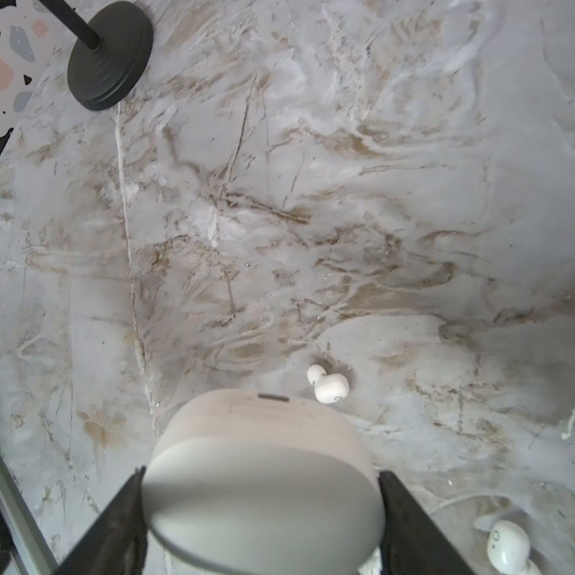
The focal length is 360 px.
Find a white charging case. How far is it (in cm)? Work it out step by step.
Pixel: (261, 491)
Edge pixels: (147, 467), (383, 506)
Apparent span = √((383 − 147)² + (506 − 467)²) = 239 px
Physical span ≈ 5.6 cm
Depth = focal length × physical span ÷ apparent span = 360 × 5.6 ÷ 239 = 8.4 cm
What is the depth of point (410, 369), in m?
0.21
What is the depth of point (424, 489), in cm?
19.6
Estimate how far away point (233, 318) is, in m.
0.27
